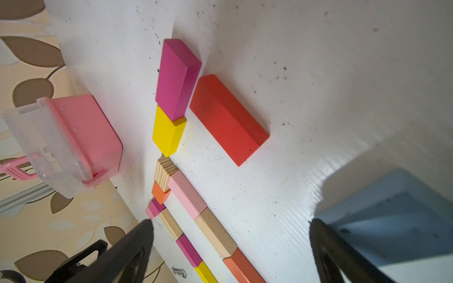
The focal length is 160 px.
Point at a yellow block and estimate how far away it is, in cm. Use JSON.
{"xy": [169, 130], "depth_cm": 16.2}
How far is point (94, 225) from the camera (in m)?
0.707
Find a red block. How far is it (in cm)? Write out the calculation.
Location: (222, 114)
Endpoints: (196, 86), (254, 151)
Size in pixels = √((254 − 196)² + (151 − 86)²) = 87 px
True size ≈ 5.9 cm
Depth = focal length × true size / size in pixels = 160 × 5.9 / 87 = 10.9 cm
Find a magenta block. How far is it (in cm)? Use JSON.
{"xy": [180, 64], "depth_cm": 11.5}
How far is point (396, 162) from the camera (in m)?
0.073
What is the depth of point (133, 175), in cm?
37.7
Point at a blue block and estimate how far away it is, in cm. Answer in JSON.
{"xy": [394, 220], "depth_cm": 7.1}
